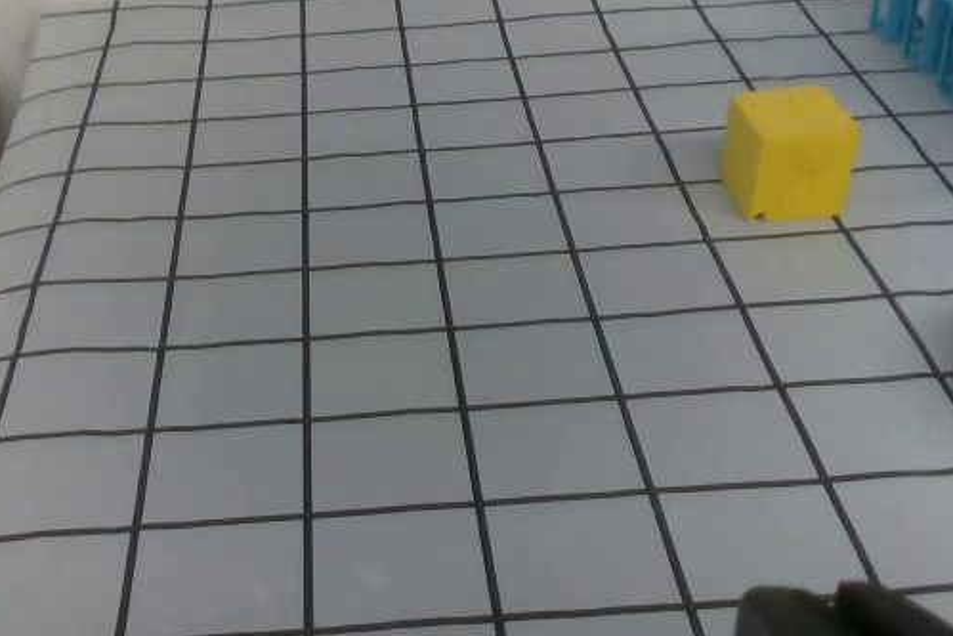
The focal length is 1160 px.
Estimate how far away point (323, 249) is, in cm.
45.7
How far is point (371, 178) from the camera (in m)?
0.498
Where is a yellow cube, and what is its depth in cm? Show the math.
Position in the image: (787, 149)
Opposite edges: (722, 153), (856, 153)
Apparent span = 856 - 722 = 134 px
Actual span ≈ 5.1 cm
Depth = focal length * actual span / apparent span = 1160 * 5.1 / 134 = 44.1 cm
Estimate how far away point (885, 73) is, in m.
0.548
